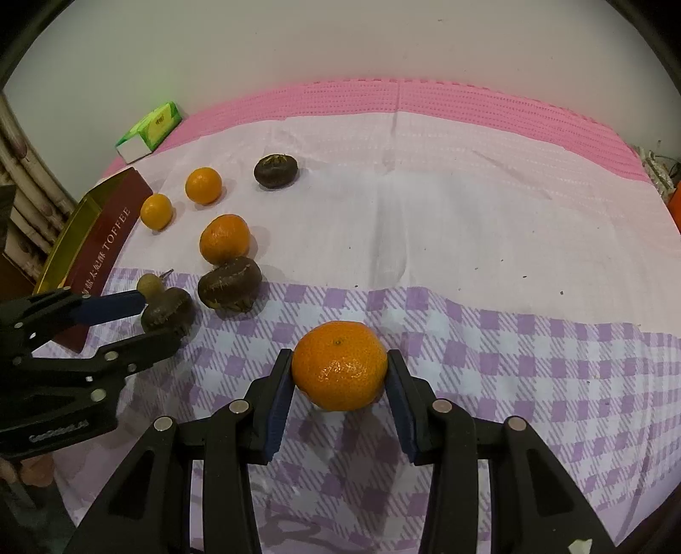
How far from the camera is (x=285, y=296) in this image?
0.527 ft

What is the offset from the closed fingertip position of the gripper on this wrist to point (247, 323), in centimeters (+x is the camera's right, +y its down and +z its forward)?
(-5.8, -1.6, 2.7)

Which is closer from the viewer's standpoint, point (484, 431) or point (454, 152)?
point (484, 431)

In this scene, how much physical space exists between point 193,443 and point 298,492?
2.94 inches

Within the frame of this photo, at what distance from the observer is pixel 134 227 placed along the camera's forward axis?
0.781ft

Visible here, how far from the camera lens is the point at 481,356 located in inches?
4.91

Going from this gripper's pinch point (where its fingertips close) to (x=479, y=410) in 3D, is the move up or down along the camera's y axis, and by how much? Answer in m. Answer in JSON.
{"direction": "down", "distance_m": 0.026}

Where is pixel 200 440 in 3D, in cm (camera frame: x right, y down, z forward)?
(-4.4, 4.7, 6.4)

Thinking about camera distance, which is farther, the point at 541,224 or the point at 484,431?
the point at 541,224

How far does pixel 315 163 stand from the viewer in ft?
0.729

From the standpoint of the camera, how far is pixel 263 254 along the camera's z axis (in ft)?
0.592

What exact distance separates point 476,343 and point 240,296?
13.5cm

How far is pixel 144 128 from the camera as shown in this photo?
1.059 ft

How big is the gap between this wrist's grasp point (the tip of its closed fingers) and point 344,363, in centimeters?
3.5

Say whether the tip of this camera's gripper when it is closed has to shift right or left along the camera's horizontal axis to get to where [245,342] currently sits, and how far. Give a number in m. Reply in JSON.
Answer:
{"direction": "left", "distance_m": 0.058}

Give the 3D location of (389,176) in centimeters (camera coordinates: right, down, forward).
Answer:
(4.1, -9.2, 19.8)

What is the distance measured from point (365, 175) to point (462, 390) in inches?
6.88

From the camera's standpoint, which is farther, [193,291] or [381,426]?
[193,291]

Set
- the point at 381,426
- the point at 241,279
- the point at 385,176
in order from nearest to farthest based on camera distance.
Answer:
the point at 381,426
the point at 241,279
the point at 385,176

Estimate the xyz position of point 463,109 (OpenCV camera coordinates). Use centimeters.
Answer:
(15.9, -23.0, 25.0)

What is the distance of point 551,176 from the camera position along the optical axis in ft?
0.590

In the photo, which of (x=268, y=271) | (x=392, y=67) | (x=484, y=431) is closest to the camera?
(x=484, y=431)

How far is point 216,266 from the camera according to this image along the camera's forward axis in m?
0.182

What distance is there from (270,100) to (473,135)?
31.8cm

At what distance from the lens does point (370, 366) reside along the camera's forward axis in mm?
98

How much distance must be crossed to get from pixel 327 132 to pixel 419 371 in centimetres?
25.3

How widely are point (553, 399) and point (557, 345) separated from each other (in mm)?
33
